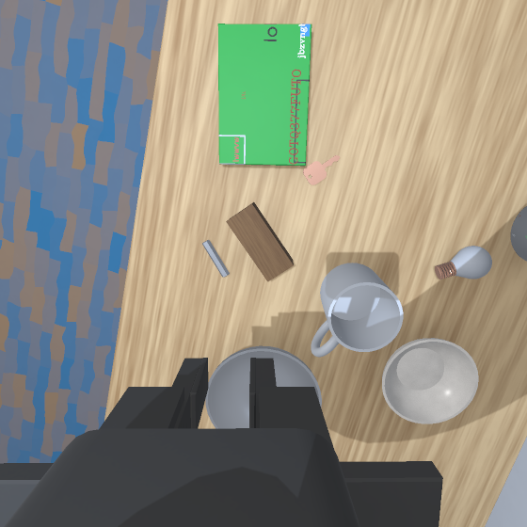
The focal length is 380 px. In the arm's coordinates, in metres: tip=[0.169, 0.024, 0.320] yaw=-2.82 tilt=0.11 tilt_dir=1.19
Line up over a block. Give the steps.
Block: pixel (261, 242)
Where the gripper would land: (263, 244)
Offset right in the image ≈ -0.003 m
Offset up in the image ≈ 0.002 m
Image right, in the arm's axes = (cos(yaw), sin(yaw)) = (cos(-2.82), sin(-2.82)) = (-0.949, -0.316)
Image up, in the arm's axes = (-sin(yaw), cos(yaw)) = (0.316, -0.949)
Move = offset right * image right + offset up * image up = -0.003 * (-0.949, -0.316) + 0.002 * (0.316, -0.949) = (0.003, -0.001) m
Target = tip + move = (0.169, 0.024) + (0.003, -0.001) = (0.172, 0.023) m
Length of the move = sqrt(0.003^2 + (-0.001)^2) = 0.003 m
Lined up to begin with (within 0.02 m)? 0.003 < 0.02, so yes
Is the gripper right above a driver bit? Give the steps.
Driver bit: pixel (215, 258)
Where the gripper would land: (263, 244)
Offset right in the image ≈ -0.056 m
Offset up in the image ≈ -0.022 m
Image right, in the arm's axes = (cos(yaw), sin(yaw)) = (cos(-2.82), sin(-2.82)) = (-0.949, -0.316)
Image up, in the arm's axes = (-sin(yaw), cos(yaw)) = (0.316, -0.949)
Move = offset right * image right + offset up * image up = -0.056 * (-0.949, -0.316) + (-0.022) * (0.316, -0.949) = (0.046, 0.039) m
Target = tip + move = (0.169, 0.024) + (0.046, 0.039) = (0.215, 0.063) m
Length of the move = sqrt(0.046^2 + 0.039^2) = 0.060 m
Lined up (within 0.02 m)? 0.060 >= 0.02, so no
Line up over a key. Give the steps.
Key: pixel (318, 170)
Where the gripper would land: (263, 244)
Offset right in the image ≈ 0.058 m
Offset up in the image ≈ 0.078 m
Image right, in the arm's axes = (cos(yaw), sin(yaw)) = (cos(-2.82), sin(-2.82)) = (-0.949, -0.316)
Image up, in the arm's axes = (-sin(yaw), cos(yaw)) = (0.316, -0.949)
Move = offset right * image right + offset up * image up = 0.058 * (-0.949, -0.316) + 0.078 * (0.316, -0.949) = (-0.030, -0.092) m
Target = tip + move = (0.169, 0.024) + (-0.030, -0.092) = (0.139, -0.068) m
Length of the move = sqrt((-0.030)^2 + (-0.092)^2) = 0.097 m
Lined up to begin with (within 0.02 m)? 0.097 >= 0.02, so no
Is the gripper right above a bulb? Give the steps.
Bulb: pixel (466, 263)
Where the gripper would land: (263, 244)
Offset right in the image ≈ 0.217 m
Offset up in the image ≈ -0.016 m
Image right, in the arm's axes = (cos(yaw), sin(yaw)) = (cos(-2.82), sin(-2.82)) = (-0.949, -0.316)
Image up, in the arm's axes = (-sin(yaw), cos(yaw)) = (0.316, -0.949)
Move = offset right * image right + offset up * image up = 0.217 * (-0.949, -0.316) + (-0.016) * (0.316, -0.949) = (-0.211, -0.053) m
Target = tip + move = (0.169, 0.024) + (-0.211, -0.053) = (-0.042, -0.029) m
Length of the move = sqrt((-0.211)^2 + (-0.053)^2) = 0.218 m
Lined up (within 0.02 m)? 0.218 >= 0.02, so no
